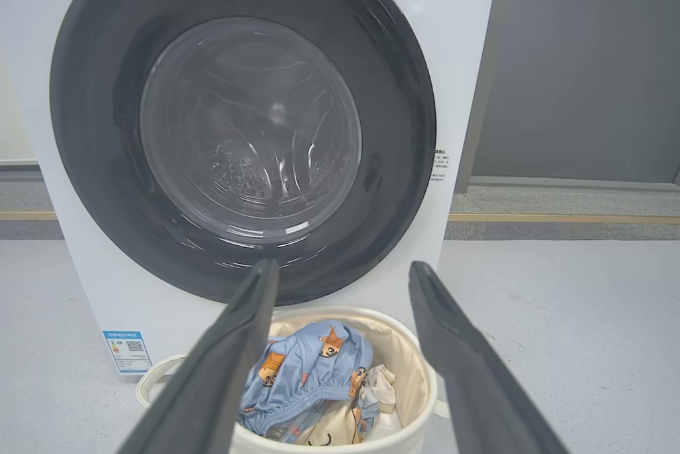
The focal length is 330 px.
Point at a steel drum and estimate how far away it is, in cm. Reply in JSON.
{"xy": [242, 168], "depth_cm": 50.6}
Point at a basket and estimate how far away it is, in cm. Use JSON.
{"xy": [409, 397], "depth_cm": 48.9}
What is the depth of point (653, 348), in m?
0.829
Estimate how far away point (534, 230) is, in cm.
135.4
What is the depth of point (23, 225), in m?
1.160
